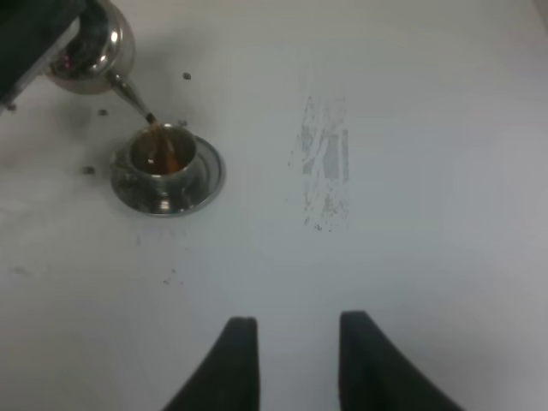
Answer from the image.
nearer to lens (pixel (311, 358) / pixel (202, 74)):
Pixel (311, 358)
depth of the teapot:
33.8 cm
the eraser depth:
No eraser in view
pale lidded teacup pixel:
Not found
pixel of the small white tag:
Not in the image
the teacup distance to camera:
43.5 cm
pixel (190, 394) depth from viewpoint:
8.4 cm
